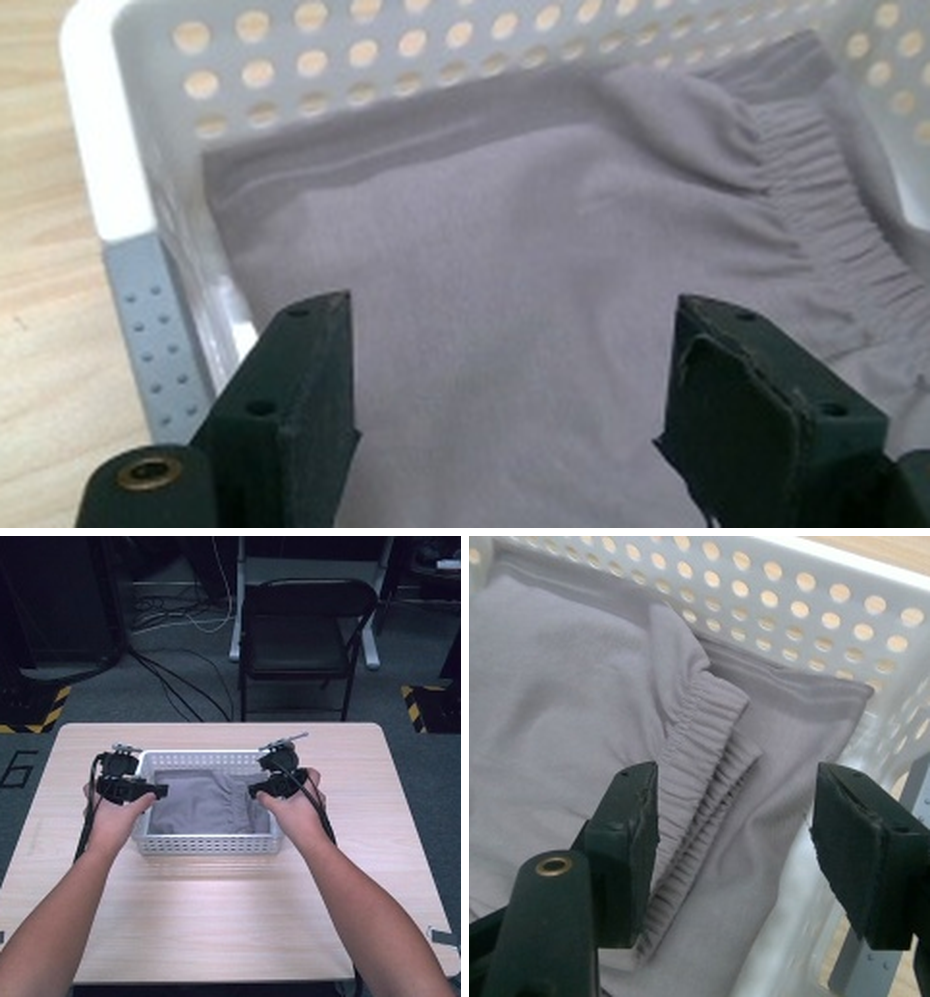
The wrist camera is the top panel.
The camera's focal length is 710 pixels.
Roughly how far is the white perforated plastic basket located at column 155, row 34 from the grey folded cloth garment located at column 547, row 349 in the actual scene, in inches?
About 5.0 in.
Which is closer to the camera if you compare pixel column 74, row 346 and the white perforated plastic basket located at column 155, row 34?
The white perforated plastic basket located at column 155, row 34.
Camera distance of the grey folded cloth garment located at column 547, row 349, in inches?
About 8.0 in.
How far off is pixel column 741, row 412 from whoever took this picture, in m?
About 0.085 m.
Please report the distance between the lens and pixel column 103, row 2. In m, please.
About 0.156 m.
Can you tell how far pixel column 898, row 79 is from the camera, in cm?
About 28.6 cm.
